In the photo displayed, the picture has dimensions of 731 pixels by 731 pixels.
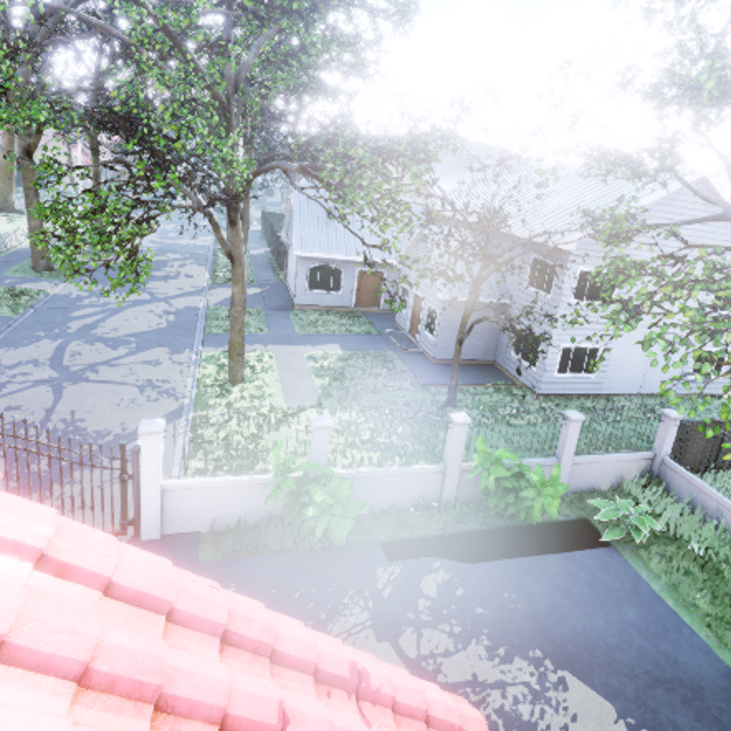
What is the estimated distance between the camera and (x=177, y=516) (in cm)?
1180

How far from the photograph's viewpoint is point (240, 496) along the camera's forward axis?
1198 centimetres

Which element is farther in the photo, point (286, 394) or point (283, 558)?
point (286, 394)

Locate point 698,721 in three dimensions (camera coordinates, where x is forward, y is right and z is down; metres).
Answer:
(8.49, 5.50, 5.84)

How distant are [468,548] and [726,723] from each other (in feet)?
17.7

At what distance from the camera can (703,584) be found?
1141 centimetres

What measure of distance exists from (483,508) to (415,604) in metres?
3.69

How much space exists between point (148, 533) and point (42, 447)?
498 cm

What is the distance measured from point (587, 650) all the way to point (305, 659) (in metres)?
8.11

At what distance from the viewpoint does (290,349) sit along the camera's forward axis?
75.9ft

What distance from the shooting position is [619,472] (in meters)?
14.6

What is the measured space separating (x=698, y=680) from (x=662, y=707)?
3.65 feet

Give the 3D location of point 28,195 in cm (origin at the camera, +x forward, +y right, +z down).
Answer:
(2941, -1734, -898)

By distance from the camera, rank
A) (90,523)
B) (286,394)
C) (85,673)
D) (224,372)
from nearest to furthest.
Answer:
(85,673), (90,523), (286,394), (224,372)

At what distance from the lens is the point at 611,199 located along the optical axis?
19.3 m

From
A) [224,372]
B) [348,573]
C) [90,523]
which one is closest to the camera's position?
[348,573]

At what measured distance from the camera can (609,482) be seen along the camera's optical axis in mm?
14606

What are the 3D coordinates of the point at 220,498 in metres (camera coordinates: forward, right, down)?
(11.88, -2.98, 2.78)

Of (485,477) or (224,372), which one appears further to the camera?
(224,372)

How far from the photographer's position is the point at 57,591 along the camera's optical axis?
3018 mm

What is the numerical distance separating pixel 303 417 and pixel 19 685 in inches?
568

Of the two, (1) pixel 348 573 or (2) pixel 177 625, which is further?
(1) pixel 348 573

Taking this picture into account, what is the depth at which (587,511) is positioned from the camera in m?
13.6
